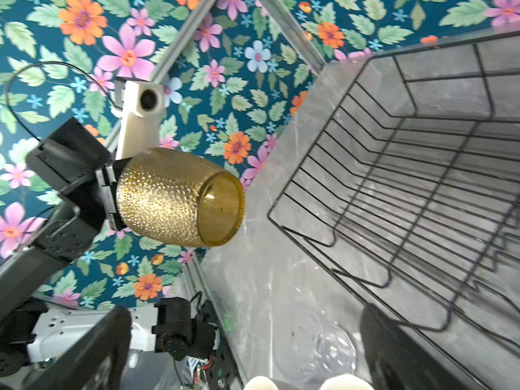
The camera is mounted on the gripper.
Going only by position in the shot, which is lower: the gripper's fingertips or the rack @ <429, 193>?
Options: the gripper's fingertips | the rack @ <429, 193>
the gripper's fingertips
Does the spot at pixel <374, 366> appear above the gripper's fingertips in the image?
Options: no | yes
no
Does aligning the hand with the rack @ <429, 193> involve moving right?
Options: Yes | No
Yes
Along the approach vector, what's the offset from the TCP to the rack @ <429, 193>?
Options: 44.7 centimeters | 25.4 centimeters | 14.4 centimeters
25.4 centimeters
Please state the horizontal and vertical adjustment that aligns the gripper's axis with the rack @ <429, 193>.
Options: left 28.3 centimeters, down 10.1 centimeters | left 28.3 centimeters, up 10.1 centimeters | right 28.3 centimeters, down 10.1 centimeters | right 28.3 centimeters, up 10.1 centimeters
right 28.3 centimeters, down 10.1 centimeters
